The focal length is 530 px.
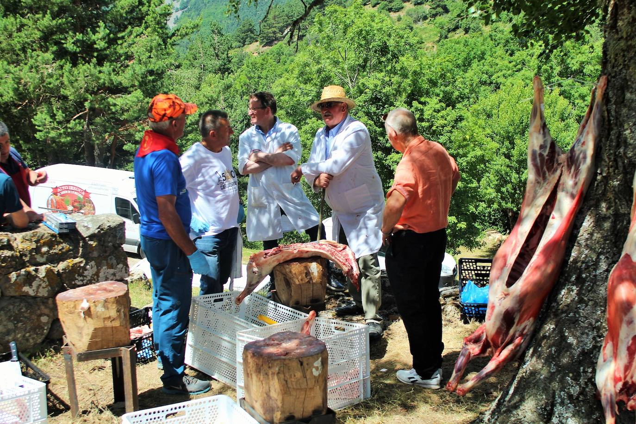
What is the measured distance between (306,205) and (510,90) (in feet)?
75.6

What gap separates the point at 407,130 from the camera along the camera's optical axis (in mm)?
3822

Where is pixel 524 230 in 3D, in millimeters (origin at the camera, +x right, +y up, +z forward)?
(1151, -104, 2945)

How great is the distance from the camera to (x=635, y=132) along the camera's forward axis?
256cm

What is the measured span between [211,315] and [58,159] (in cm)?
2484

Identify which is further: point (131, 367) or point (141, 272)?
point (141, 272)

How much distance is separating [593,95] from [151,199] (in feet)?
9.50

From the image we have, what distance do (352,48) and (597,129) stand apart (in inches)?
1020

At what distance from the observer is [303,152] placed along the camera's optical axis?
2656 centimetres

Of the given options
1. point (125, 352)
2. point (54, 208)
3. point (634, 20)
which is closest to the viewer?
point (634, 20)

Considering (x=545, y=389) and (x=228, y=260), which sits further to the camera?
(x=228, y=260)

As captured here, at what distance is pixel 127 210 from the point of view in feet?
49.0

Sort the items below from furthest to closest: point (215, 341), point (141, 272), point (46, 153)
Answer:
point (46, 153) → point (141, 272) → point (215, 341)

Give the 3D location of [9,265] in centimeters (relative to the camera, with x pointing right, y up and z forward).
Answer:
(-274, -47, 469)

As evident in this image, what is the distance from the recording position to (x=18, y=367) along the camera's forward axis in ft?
12.4

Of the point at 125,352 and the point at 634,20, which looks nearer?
the point at 634,20

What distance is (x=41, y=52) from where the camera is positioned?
21984 mm

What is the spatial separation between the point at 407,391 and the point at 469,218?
1701cm

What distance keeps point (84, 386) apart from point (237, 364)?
1.41 meters

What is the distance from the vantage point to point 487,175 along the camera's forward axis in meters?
21.2

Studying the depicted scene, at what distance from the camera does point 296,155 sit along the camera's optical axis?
548 cm

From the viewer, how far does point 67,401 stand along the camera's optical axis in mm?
4012

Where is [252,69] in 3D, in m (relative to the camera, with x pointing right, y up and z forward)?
(-7.83, 16.95, 62.78)
